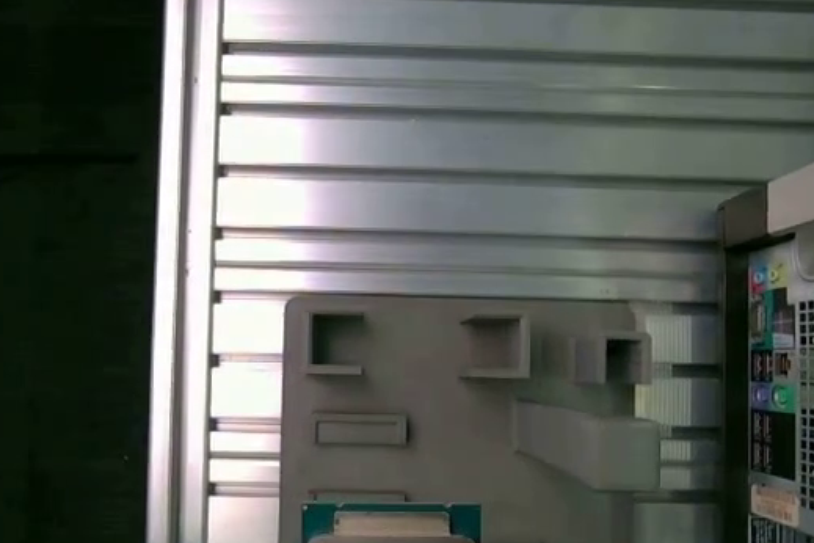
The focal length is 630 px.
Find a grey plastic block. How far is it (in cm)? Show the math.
Location: (610, 454)
Opposite edges: (581, 481), (591, 414)
Span in pixels = √((591 − 581)² + (481 − 414)²) = 68 px
Real span ≈ 2.8 cm
Distance from the camera = focal length × real span ÷ span in pixels = 630 × 2.8 ÷ 68 = 25.9 cm
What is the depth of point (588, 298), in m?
0.39
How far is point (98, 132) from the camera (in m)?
1.22
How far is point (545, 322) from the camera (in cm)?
38.7
